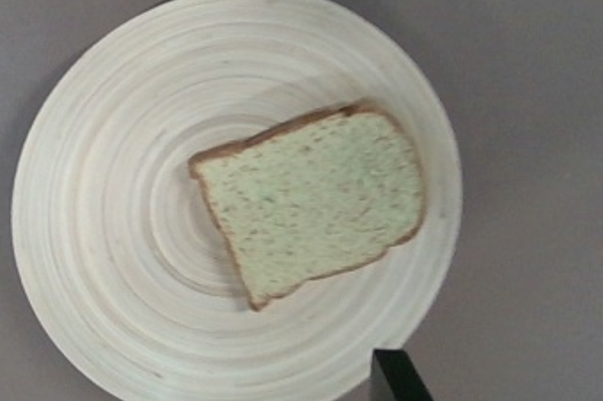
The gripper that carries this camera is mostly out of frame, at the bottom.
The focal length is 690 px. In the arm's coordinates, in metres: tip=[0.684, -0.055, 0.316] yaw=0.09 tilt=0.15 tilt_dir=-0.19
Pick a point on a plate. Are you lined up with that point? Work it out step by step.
Plate: pixel (128, 277)
Where the gripper would land: (131, 167)
Gap right in the picture ≈ -0.004 m
Gap up in the picture ≈ -0.077 m
Picture right, in the arm's axes = (cos(yaw), sin(yaw)) = (cos(0.09), sin(0.09)) = (0.996, 0.090)
Picture up, in the arm's axes = (-sin(yaw), cos(yaw)) = (-0.090, 0.996)
Move = gap right × picture right + gap up × picture up = -0.004 × (0.996, 0.090) + (-0.077) × (-0.090, 0.996) = (0.003, -0.077) m
Target = tip + move = (0.684, -0.055) + (0.003, -0.077) = (0.687, -0.132) m
Length of the move = √(0.003² + (-0.077)²) = 0.077 m
Lined up (within 0.02 m)? 0.077 ≥ 0.02, so no
